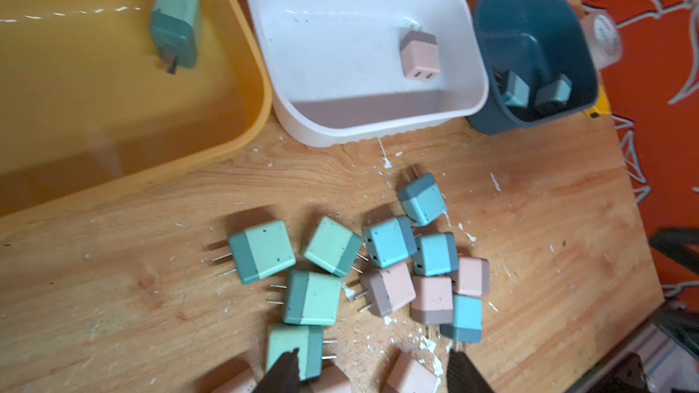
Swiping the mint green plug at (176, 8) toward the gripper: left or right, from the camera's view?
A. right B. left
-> A.
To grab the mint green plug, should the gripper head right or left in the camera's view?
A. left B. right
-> A.
